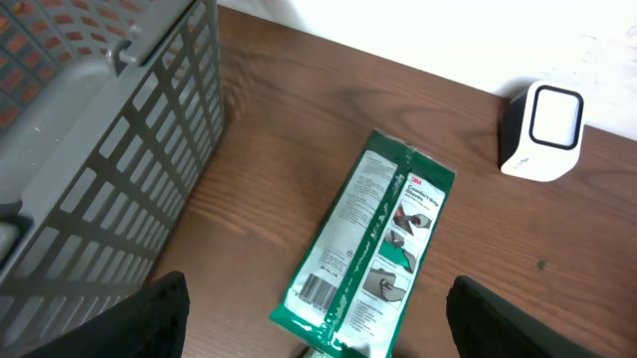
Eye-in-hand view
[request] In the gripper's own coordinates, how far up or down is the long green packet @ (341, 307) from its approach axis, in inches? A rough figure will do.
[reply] 9 inches down
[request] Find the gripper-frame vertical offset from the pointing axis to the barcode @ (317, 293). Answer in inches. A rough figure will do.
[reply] 8 inches down
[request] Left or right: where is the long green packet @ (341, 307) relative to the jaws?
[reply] Right
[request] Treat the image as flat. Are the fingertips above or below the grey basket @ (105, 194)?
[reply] Below
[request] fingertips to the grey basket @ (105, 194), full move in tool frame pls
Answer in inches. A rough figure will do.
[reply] 5 inches to the left / 1 inch down / 4 inches forward
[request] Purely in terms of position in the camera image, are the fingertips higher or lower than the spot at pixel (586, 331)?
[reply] Higher
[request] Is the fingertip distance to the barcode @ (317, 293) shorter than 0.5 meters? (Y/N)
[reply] Y
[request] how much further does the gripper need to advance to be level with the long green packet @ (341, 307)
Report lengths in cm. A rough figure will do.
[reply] Around 19 centimeters
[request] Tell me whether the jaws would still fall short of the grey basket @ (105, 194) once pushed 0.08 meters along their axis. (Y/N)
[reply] Y
